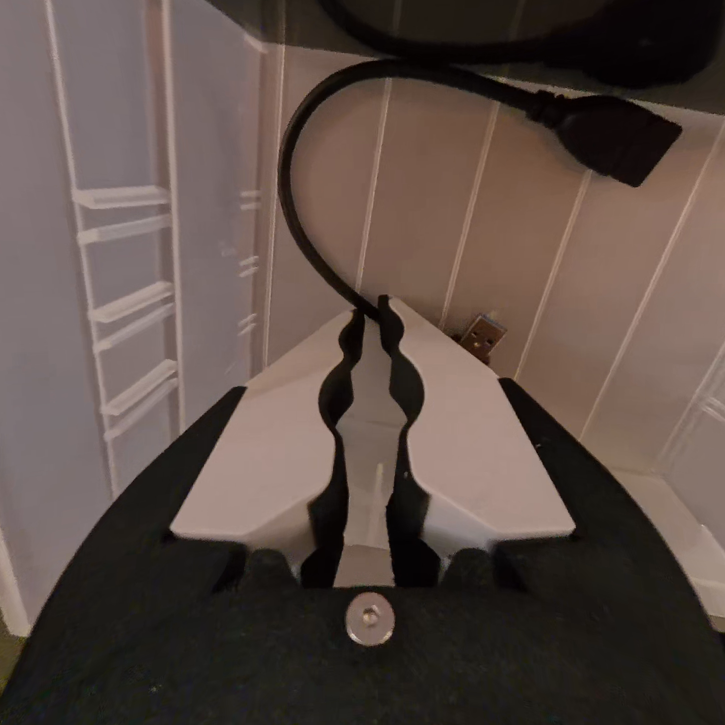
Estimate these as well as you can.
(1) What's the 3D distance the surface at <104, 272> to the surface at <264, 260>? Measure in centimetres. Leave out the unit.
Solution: 7.3
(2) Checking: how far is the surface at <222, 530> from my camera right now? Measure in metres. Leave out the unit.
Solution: 0.066
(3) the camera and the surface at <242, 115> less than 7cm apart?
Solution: no
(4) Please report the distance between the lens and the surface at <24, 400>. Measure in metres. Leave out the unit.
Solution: 0.075
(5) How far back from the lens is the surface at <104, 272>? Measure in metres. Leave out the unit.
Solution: 0.085
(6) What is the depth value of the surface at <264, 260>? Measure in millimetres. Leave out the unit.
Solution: 154
